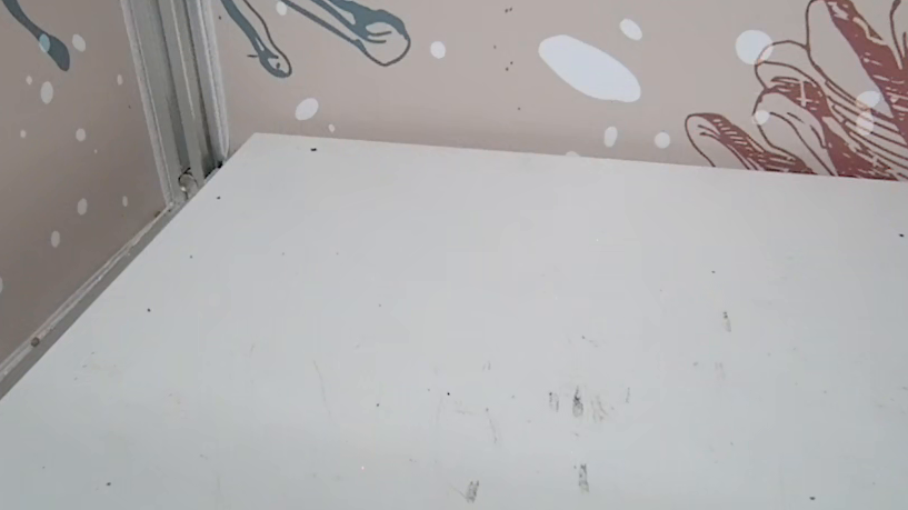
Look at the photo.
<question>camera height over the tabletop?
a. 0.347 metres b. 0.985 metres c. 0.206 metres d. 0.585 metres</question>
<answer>c</answer>
